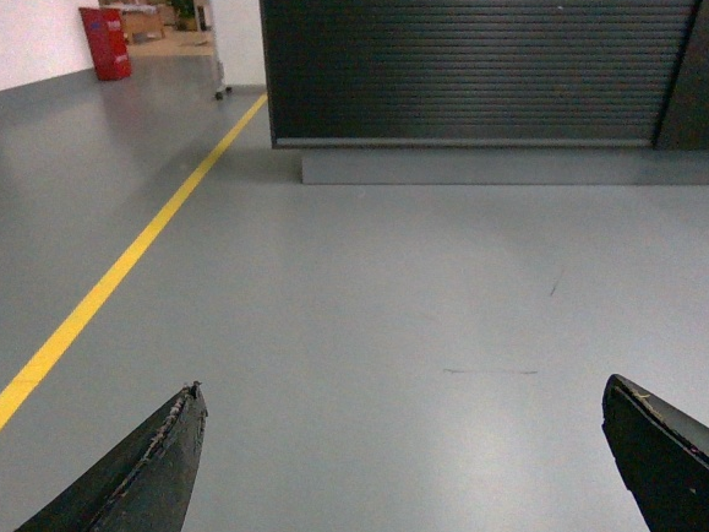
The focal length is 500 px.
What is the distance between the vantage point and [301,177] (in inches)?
76.90

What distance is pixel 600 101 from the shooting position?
166.2cm

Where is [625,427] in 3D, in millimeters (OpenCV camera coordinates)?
(51, 30, 90)

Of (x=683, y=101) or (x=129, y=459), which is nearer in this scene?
(x=129, y=459)

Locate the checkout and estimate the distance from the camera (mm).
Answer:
(483, 61), 1615 mm

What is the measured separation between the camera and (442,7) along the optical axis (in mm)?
1547

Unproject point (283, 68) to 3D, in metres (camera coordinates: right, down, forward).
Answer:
(-0.234, -0.653, 1.641)

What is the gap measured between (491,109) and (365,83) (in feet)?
1.433

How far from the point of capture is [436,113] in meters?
1.694

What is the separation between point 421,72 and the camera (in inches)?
64.36

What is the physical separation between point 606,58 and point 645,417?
184.0 centimetres

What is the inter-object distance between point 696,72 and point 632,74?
19.9 cm

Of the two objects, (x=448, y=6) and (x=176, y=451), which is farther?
(x=448, y=6)

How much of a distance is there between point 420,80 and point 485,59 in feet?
0.710

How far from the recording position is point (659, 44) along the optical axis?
5.188 ft

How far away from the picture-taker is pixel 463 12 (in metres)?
1.553

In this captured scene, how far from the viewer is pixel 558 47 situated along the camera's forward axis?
159.0cm
